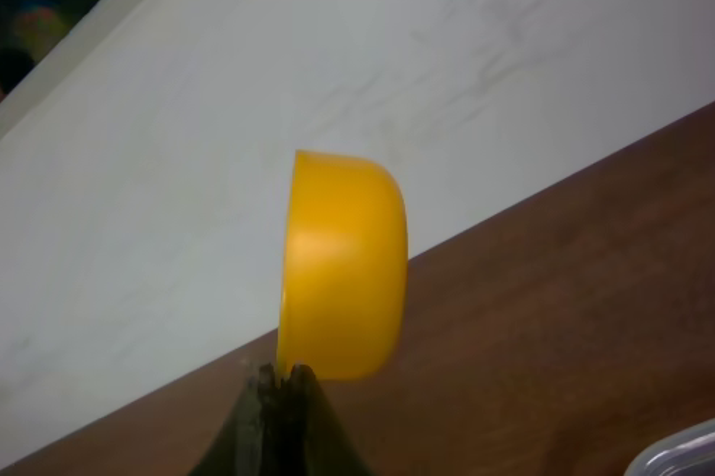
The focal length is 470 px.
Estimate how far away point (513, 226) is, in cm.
46.5
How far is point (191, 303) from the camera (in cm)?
57.4
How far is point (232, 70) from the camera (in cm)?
42.0
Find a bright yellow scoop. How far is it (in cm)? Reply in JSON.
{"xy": [345, 265], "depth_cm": 10.4}
